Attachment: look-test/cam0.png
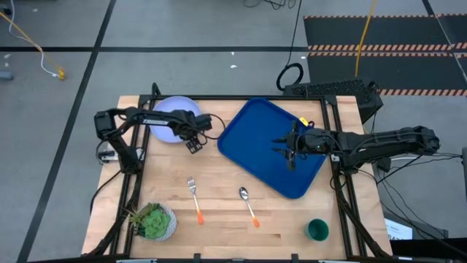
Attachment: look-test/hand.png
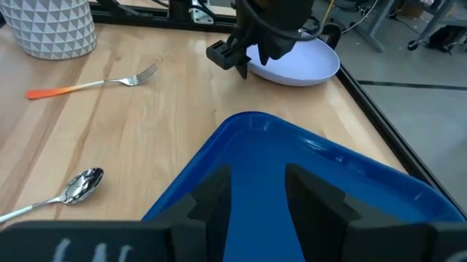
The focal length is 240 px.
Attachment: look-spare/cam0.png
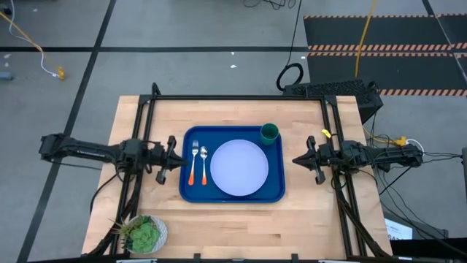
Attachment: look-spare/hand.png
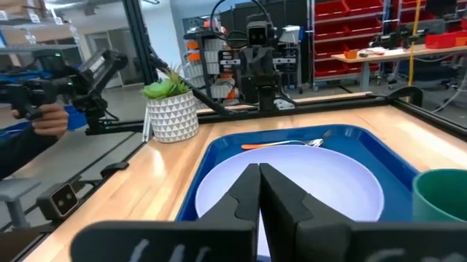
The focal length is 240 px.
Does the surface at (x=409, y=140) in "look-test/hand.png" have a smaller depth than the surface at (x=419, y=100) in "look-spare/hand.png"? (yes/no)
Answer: no
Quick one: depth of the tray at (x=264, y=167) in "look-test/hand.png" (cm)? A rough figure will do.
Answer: 33
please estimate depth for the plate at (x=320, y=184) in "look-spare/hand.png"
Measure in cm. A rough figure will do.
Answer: 36
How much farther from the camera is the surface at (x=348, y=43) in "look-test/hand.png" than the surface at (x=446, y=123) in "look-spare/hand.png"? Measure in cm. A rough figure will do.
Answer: 237
